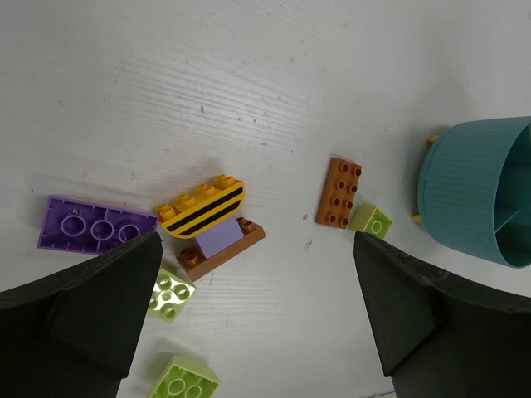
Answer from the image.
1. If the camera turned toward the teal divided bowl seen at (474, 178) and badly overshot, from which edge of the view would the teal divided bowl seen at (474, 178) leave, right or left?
Left
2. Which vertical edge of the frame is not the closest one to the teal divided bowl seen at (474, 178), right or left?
Left
